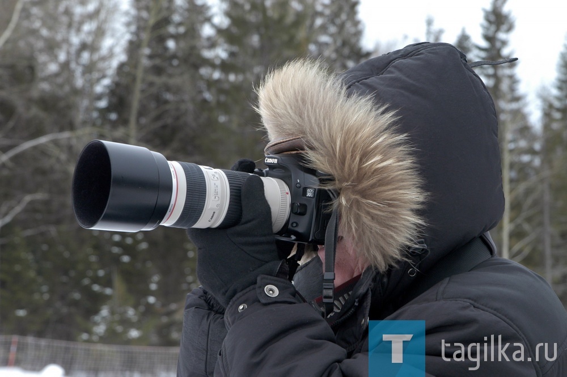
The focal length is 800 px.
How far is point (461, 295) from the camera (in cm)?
90.0
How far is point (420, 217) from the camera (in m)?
0.965
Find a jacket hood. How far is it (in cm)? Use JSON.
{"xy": [397, 148], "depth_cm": 96.1}
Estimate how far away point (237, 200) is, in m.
0.971
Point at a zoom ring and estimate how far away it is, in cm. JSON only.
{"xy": [192, 196], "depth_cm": 95.3}
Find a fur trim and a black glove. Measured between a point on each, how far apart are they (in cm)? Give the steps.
Fur trim: pixel (350, 157), depth ≈ 97.4 cm
Black glove: pixel (238, 246), depth ≈ 94.4 cm
Offset in the image plane ≈ 17.2 cm
Depth offset = 97.4 - 94.4 = 3.0 cm
Distance = sqrt(offset in the image plane^2 + depth offset^2) = sqrt(17.2^2 + 3.0^2) = 17.5 cm
